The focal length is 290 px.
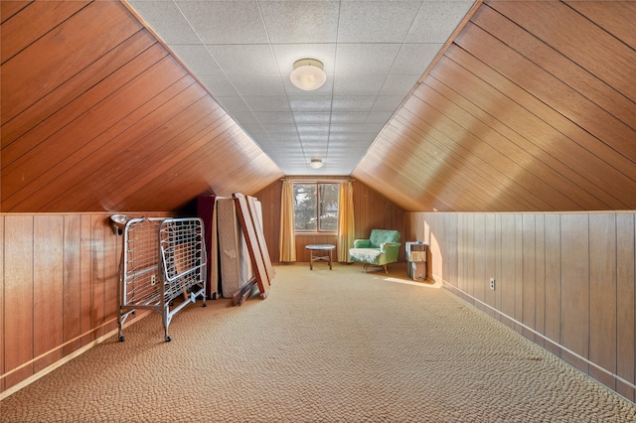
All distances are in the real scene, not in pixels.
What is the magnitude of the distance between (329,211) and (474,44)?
5814 mm

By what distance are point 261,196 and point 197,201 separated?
2.65m

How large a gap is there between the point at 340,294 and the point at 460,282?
5.71 ft

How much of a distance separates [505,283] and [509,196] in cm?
105

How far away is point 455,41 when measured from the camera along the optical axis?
5.19 ft

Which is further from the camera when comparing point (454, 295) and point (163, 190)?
point (454, 295)

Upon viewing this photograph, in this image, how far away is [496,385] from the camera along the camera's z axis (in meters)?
2.02

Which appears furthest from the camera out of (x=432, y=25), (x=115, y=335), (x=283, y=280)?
(x=283, y=280)

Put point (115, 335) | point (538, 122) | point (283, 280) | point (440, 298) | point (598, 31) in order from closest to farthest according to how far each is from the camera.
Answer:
point (598, 31), point (538, 122), point (115, 335), point (440, 298), point (283, 280)

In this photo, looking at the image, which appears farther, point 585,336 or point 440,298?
point 440,298

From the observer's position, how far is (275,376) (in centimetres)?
213

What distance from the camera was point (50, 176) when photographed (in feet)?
6.30

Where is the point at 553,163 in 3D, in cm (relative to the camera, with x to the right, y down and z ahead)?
(156, -32, 194)

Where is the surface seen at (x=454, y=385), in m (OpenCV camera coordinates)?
(0.94, 1.20, 2.01)

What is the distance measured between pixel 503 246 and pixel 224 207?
3.66 metres

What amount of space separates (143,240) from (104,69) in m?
2.36

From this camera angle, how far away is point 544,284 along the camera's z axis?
2635mm

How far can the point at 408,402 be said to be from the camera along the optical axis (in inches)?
72.1

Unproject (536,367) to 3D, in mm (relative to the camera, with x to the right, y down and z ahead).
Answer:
(1688, 1211, 2262)

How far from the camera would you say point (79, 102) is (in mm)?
1595

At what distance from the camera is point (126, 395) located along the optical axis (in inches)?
75.4

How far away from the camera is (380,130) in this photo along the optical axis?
10.6ft

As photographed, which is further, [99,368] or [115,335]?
[115,335]
